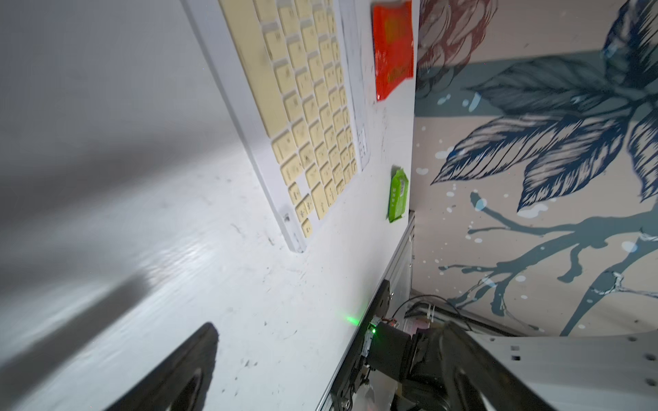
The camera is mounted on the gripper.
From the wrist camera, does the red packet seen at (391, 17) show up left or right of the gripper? right
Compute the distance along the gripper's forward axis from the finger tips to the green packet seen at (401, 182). 28.3 cm
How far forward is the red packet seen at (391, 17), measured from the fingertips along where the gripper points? 24.2 cm
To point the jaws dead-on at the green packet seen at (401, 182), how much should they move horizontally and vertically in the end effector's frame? right by 11.9 cm; down by 5.5 cm
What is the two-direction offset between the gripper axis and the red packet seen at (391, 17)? right by 6.9 cm; up by 14.1 cm
